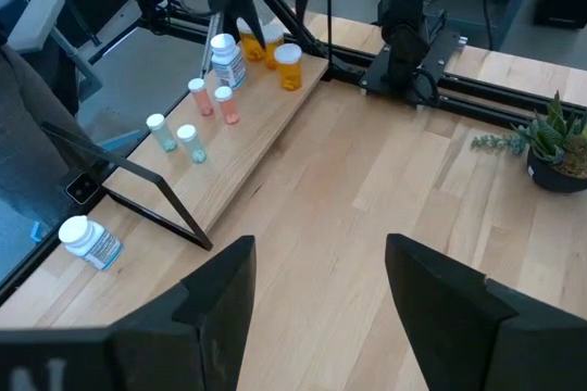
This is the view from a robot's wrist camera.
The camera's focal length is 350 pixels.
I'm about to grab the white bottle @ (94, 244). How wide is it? 4.9 cm
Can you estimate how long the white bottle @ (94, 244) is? 8.9 cm
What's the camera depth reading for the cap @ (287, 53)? 58.2 cm
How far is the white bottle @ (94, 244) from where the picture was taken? 47.3 cm
